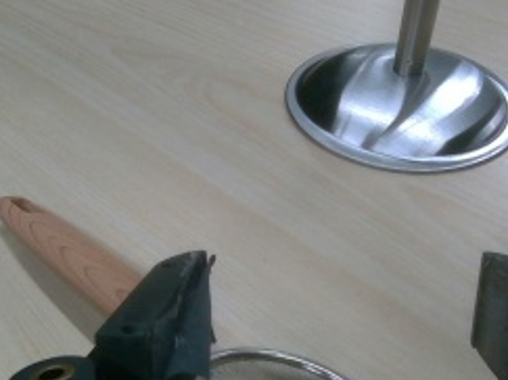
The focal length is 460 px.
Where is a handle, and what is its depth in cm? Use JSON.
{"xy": [67, 251], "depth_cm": 17.5}
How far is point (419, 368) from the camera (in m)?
0.17
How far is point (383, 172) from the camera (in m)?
0.24
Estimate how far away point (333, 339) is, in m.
0.18
